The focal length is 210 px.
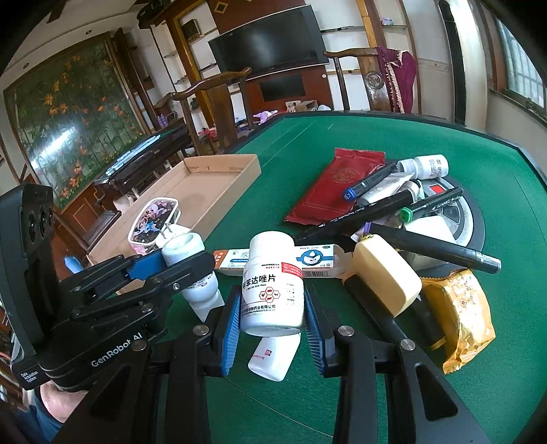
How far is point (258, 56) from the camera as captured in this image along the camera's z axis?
1.599 m

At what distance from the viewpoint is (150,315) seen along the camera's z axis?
0.087 metres

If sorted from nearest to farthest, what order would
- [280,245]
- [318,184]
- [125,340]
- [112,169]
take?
1. [125,340]
2. [280,245]
3. [318,184]
4. [112,169]

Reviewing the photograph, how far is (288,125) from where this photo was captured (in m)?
0.564

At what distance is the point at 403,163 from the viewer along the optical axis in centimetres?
23.6

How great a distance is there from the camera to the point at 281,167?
37.4cm

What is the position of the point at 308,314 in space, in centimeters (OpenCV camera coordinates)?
(1.7, 3.4, 8.7)

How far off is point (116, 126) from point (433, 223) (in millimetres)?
3313

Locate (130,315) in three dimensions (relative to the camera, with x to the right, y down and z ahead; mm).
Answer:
(-69, 39, 82)

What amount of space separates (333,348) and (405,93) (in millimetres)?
1245

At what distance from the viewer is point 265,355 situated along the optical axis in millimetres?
129

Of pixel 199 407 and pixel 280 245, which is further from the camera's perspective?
pixel 280 245

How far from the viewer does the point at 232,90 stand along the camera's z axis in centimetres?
213.0

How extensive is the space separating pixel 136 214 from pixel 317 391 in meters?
0.415

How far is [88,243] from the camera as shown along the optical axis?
116.9 centimetres

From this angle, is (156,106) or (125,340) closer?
(125,340)

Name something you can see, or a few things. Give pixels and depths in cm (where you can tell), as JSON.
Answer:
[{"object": "long white-and-blue medicine carton", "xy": [314, 259], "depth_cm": 17.8}, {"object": "yellow-orange foil sachet", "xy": [458, 310]}, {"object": "black handle", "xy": [371, 304], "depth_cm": 14.6}, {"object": "red-and-white label", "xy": [271, 283], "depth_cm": 9.0}]

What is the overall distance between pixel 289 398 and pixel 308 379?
0.069 feet
